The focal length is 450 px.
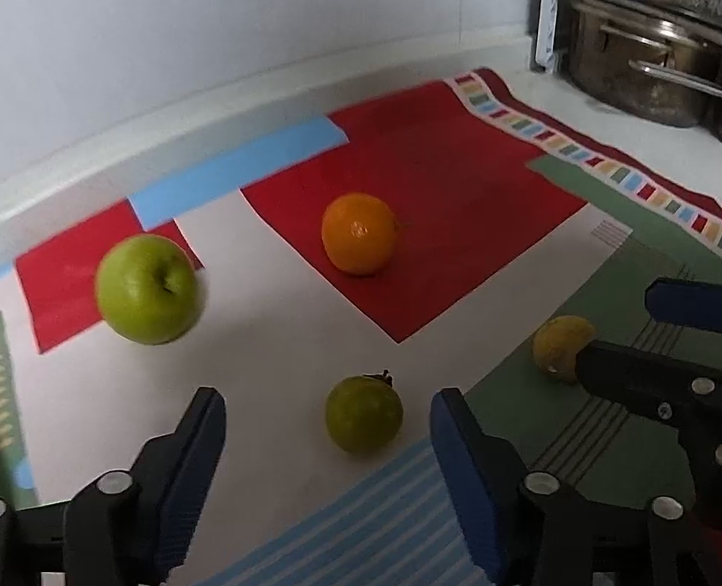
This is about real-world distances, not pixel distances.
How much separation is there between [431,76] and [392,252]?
0.822 ft

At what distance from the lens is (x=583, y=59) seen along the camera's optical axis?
0.418 meters

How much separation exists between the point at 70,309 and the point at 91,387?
0.058 m

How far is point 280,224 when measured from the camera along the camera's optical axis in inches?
10.25

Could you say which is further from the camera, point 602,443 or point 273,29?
point 273,29

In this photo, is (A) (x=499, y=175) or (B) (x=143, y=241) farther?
(A) (x=499, y=175)

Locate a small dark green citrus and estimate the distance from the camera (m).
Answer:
(364,415), 0.151 m

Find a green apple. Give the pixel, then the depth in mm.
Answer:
[148, 288], 176 mm

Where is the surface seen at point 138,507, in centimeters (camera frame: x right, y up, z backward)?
(-4.0, -4.0, -6.8)

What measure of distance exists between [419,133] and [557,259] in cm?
15.1

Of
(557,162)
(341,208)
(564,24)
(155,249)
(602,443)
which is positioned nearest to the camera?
(602,443)

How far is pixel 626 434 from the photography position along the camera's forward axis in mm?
159

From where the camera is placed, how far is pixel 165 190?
26.5 centimetres

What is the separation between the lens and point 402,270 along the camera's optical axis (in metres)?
0.232

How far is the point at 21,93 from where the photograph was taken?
0.641ft

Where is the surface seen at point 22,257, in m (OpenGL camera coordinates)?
(-0.211, 0.021, -0.223)

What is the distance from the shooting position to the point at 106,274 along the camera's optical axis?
174mm

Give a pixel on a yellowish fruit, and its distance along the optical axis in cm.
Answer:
[558, 347], 17.1 cm

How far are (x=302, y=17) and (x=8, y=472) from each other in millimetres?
347

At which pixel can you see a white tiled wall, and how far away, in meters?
(113, 5), 0.204 meters

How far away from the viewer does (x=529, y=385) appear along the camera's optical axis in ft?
0.592
